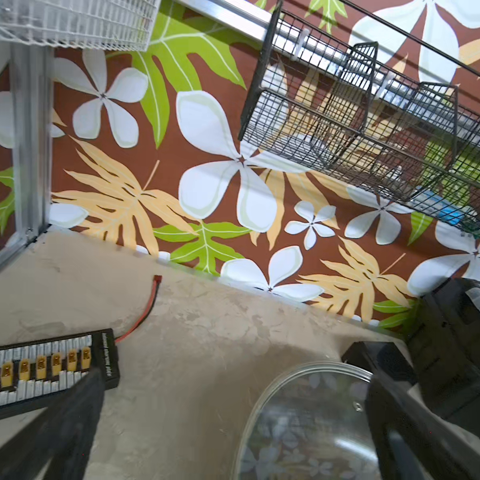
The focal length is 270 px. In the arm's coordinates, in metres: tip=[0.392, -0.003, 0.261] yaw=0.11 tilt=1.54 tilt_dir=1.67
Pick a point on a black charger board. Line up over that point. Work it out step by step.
Black charger board: at (35, 381)
Going straight down, the gripper lands: below the picture
Error right in the picture ≈ -0.136 m
Error up in the picture ≈ 0.118 m
Picture right, in the arm's axes = (cos(yaw), sin(yaw)) = (cos(0.11), sin(0.11)) = (0.994, 0.110)
Picture up, in the arm's axes = (-sin(yaw), cos(yaw)) = (-0.110, 0.994)
Move = error right × picture right + error up × picture up = -0.136 × (0.994, 0.110) + 0.118 × (-0.110, 0.994) = (-0.148, 0.102) m
Goal = tip + move = (0.392, -0.003) + (-0.148, 0.102) = (0.244, 0.099) m
Length of the move = √((-0.148)² + 0.102²) = 0.180 m
Lined up before the move (within 0.02 m)? 0.180 ≥ 0.02, so no
